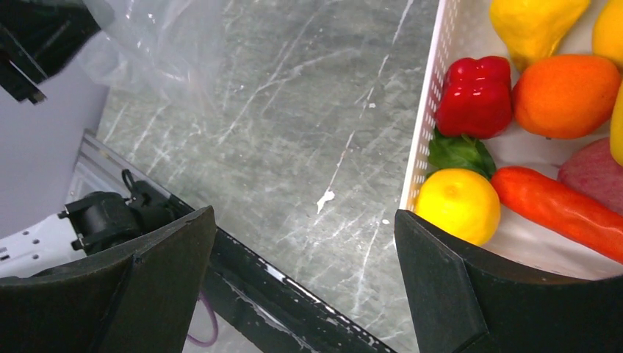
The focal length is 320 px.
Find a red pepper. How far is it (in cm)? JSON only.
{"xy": [474, 112], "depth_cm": 27.6}
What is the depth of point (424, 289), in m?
0.11
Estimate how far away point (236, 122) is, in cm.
48.3
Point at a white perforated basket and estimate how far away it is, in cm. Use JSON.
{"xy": [528, 244], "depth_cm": 31.8}
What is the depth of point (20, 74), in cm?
22.3
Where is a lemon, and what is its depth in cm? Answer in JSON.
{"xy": [457, 201], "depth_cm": 27.7}
